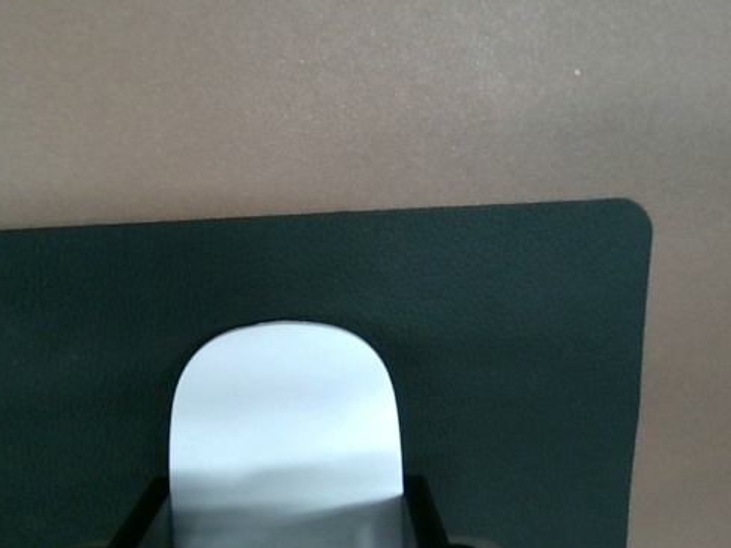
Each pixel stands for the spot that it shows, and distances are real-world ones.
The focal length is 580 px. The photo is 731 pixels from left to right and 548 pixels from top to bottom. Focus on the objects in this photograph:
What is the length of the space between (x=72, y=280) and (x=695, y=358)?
0.18 metres

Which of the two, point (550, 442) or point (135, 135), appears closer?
point (135, 135)

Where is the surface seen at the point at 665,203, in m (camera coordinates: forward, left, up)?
(0.167, -0.083, 0.020)

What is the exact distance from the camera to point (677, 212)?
0.17 m

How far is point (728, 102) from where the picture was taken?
164mm

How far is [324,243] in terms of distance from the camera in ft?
0.49

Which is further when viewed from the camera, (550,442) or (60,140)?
(550,442)

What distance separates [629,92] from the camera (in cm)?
15.8

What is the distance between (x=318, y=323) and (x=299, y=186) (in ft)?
0.12

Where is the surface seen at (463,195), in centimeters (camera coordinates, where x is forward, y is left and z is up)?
(15.4, -2.5, 2.0)

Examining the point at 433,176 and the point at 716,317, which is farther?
the point at 716,317

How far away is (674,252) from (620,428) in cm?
5.4

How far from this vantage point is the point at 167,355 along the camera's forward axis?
148 millimetres

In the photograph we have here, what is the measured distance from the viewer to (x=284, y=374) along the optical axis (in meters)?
0.15

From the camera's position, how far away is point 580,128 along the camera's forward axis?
0.16 metres

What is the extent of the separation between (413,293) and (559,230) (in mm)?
44

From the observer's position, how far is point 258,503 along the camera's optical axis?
0.15 meters

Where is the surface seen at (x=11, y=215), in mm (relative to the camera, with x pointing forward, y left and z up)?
(133, 85, 14)

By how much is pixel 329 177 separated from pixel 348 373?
0.05 m

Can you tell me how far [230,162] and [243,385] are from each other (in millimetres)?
56

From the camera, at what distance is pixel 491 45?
0.484 ft
